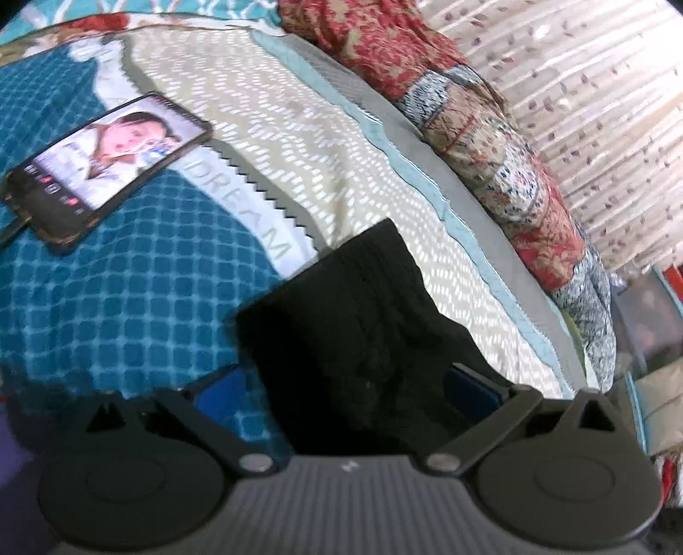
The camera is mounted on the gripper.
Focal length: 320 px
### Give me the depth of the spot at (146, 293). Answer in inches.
4.8

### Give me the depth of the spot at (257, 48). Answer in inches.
13.8

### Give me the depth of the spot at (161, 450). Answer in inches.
2.2

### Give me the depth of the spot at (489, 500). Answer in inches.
1.8

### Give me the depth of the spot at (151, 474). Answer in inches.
1.9

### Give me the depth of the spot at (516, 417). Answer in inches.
2.9

